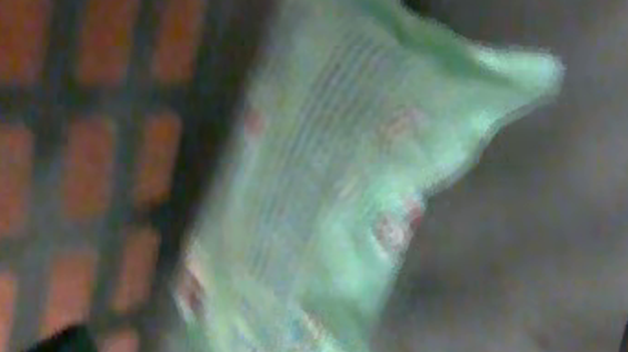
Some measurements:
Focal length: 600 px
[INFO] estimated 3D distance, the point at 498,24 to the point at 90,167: 4.3 inches
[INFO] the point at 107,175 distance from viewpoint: 6.3 inches
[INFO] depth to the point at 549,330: 6.2 inches
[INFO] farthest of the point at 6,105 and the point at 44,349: the point at 6,105
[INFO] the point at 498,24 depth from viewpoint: 5.9 inches
